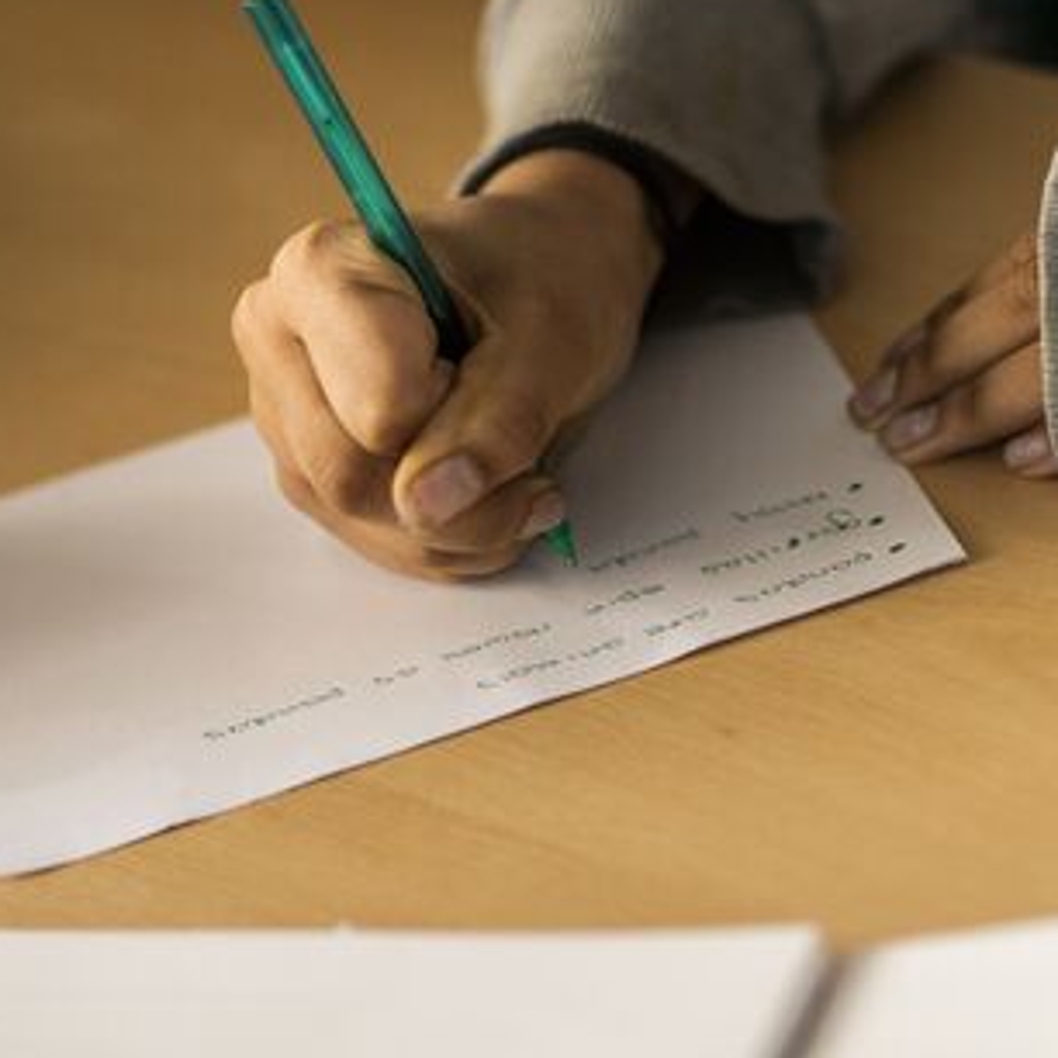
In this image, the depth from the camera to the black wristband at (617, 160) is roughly 96.5 cm.
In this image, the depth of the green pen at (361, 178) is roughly 87.0 cm.
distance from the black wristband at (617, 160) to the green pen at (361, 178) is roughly 11.3 cm
